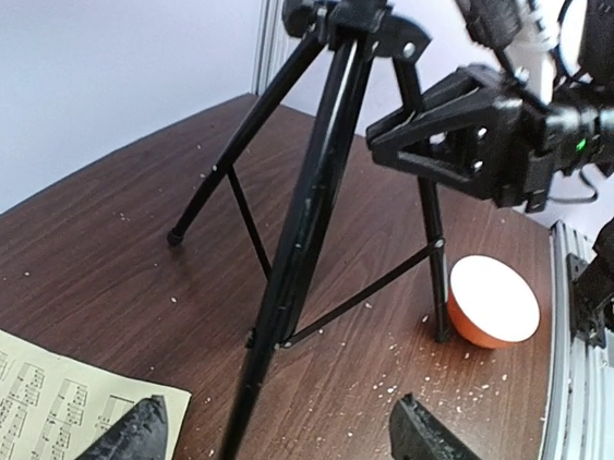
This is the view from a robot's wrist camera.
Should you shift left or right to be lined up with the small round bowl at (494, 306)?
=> right
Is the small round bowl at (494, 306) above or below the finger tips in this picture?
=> above
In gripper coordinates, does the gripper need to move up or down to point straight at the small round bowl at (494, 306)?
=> down
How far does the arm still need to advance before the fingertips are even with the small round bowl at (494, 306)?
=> approx. 9.6 in
